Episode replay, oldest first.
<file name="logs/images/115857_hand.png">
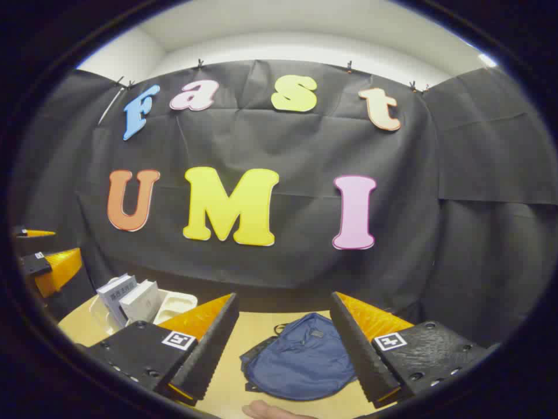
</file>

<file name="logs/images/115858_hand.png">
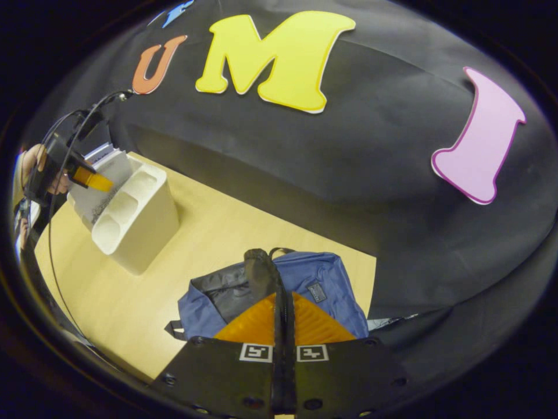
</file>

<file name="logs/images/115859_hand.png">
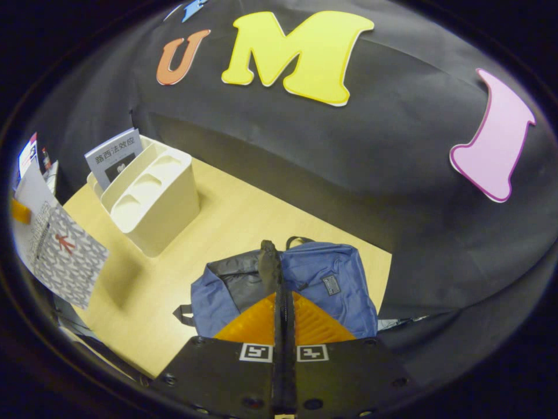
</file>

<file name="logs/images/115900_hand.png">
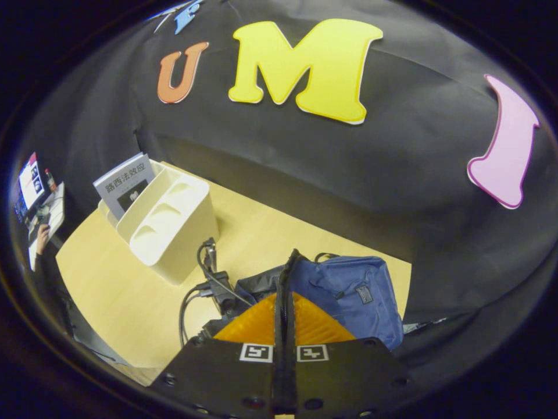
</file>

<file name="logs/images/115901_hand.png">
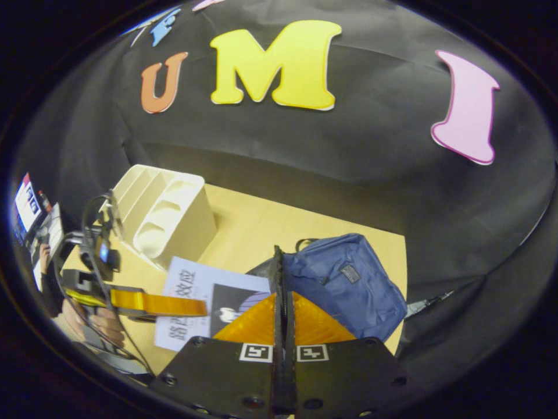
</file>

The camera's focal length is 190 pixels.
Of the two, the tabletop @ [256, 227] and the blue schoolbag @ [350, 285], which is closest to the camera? the blue schoolbag
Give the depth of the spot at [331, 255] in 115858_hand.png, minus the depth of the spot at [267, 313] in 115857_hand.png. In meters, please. -0.257m
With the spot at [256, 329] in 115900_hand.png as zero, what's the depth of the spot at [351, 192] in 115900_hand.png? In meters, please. ~0.323m
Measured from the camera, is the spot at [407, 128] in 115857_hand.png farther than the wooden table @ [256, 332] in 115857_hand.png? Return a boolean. true
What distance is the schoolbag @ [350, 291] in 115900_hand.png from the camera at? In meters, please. ~0.356m
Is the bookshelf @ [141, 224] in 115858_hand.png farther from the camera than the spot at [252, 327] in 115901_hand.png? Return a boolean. true
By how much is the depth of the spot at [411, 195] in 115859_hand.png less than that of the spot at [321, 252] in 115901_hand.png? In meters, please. 0.090m
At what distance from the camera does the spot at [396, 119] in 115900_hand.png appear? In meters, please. ~0.259m
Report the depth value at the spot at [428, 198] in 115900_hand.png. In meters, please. ~0.299m
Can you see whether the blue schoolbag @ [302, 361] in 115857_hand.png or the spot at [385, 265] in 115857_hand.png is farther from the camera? the spot at [385, 265] in 115857_hand.png
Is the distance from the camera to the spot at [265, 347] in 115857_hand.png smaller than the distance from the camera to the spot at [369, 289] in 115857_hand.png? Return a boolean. true
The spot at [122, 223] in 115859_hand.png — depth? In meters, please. ~0.308m
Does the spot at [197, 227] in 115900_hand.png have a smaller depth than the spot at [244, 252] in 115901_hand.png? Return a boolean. true
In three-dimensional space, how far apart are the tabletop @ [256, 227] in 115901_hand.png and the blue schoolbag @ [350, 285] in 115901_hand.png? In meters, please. ~0.324m
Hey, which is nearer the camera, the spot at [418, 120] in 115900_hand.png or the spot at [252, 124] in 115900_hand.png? the spot at [418, 120] in 115900_hand.png
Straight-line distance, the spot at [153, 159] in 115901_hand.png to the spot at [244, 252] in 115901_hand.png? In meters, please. ~0.696m
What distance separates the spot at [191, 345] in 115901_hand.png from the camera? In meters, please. ~0.057m
